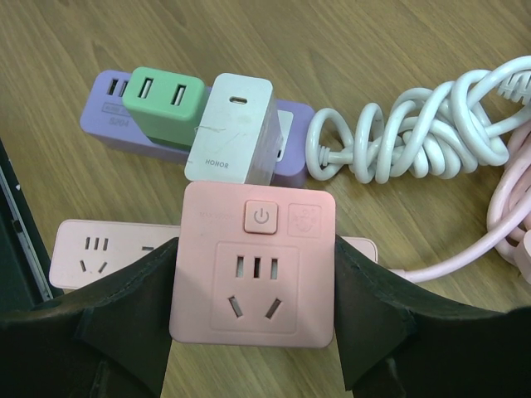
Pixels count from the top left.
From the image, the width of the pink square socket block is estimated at 2.2 inches.
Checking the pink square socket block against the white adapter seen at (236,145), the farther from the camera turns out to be the white adapter.
